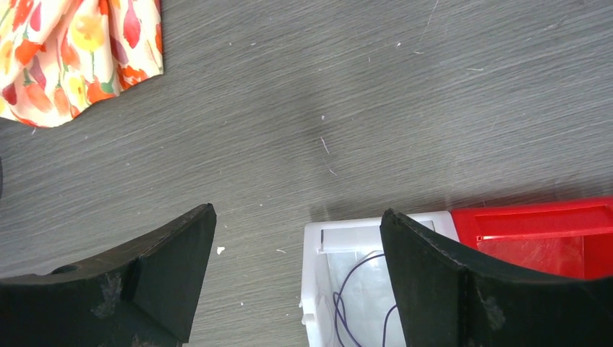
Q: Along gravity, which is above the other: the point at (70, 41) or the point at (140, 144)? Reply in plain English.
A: It's the point at (70, 41).
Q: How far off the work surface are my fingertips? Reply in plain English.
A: The drop is 14.6 cm.
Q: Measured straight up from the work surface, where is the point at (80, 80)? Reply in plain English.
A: Its height is 3.3 cm.
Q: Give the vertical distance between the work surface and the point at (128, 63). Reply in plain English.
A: It's 1.9 cm up.
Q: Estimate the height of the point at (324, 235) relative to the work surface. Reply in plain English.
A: Its height is 3.7 cm.
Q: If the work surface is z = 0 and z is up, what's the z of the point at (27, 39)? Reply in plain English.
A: Its height is 5.3 cm.
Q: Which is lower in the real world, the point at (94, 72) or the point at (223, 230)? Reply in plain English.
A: It's the point at (223, 230).
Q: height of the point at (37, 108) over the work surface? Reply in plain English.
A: Its height is 1.7 cm.
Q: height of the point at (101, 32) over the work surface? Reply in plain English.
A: It's 3.9 cm up.
